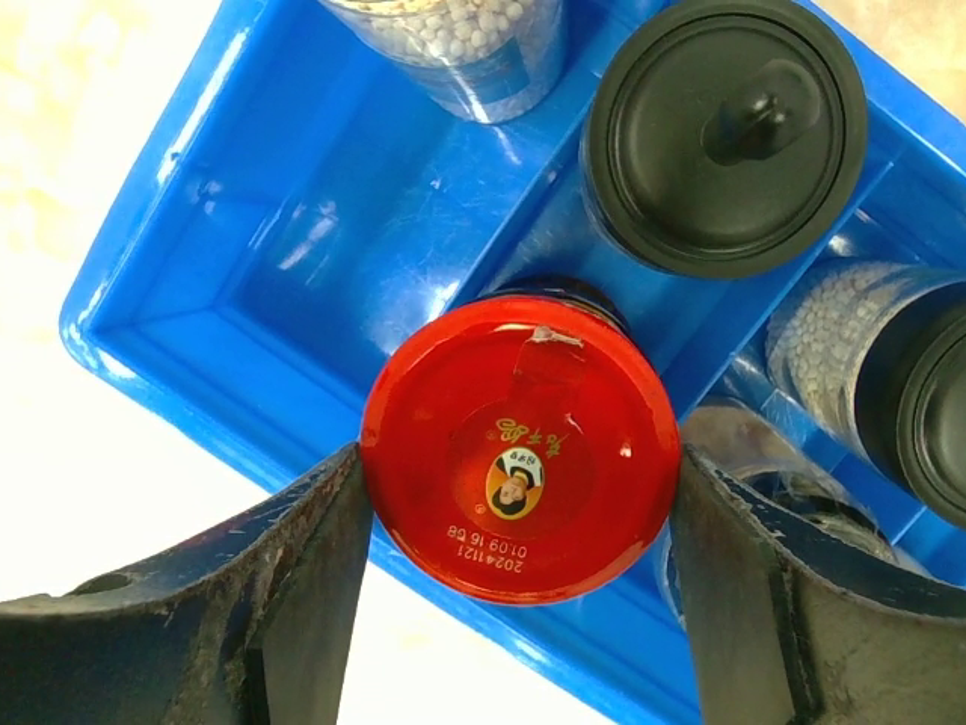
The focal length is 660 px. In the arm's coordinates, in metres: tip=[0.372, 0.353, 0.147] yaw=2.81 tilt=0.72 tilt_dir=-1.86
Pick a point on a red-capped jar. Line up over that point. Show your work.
Red-capped jar: at (521, 434)
Spot straight below the gripper: (524, 456)
Offset right in the image: about 0.001 m
Offset up in the image: about 0.010 m
Image right, in the arm's axes = (cos(yaw), sin(yaw)) = (cos(2.81), sin(2.81)) = (-0.946, 0.326)
Image up, in the arm's axes = (-sin(yaw), cos(yaw)) = (-0.326, -0.946)
Move = offset right * image right + offset up * image up = 0.001 * (-0.946, 0.326) + 0.010 * (-0.326, -0.946) = (-0.004, -0.009) m
Goal = tip + move = (0.372, 0.353) + (-0.004, -0.009) = (0.368, 0.344) m
Length of the move = sqrt((-0.004)^2 + (-0.009)^2) = 0.010 m
Lined up already (within 0.02 m)? 0.010 < 0.02, so yes
